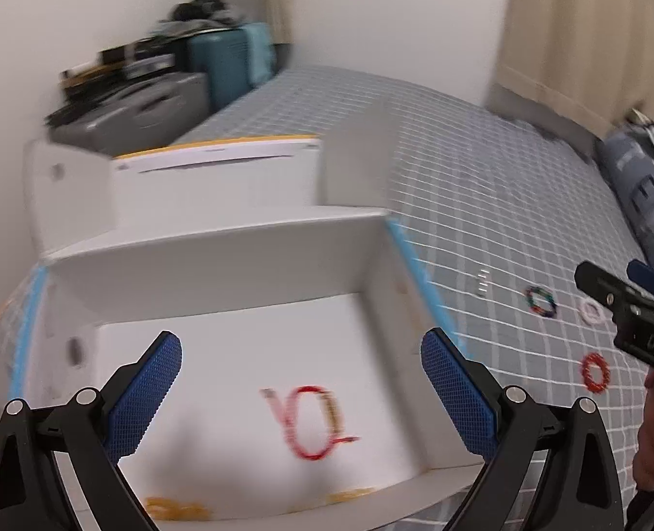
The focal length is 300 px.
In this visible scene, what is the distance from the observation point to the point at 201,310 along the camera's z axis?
30.4 cm

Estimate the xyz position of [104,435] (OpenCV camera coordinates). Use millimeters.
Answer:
(-58, 47, 53)

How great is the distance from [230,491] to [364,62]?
1.33 meters

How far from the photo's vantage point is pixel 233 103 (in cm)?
80.0

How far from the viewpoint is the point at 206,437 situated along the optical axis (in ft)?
0.75

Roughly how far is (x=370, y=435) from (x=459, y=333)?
0.551ft

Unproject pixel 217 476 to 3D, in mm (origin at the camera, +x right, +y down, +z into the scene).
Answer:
(-93, 193, 207)

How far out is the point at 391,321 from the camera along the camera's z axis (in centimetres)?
29.3

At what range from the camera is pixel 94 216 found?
303 millimetres

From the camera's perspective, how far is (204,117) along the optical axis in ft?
2.52

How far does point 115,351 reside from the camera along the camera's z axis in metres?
0.26

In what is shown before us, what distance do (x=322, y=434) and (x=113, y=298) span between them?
0.25m

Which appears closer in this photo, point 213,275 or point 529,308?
point 213,275

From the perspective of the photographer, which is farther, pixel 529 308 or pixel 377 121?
pixel 529 308

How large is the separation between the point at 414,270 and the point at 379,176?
0.351ft

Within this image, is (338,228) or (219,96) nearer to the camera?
(338,228)

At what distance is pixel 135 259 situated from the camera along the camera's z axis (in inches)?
8.79
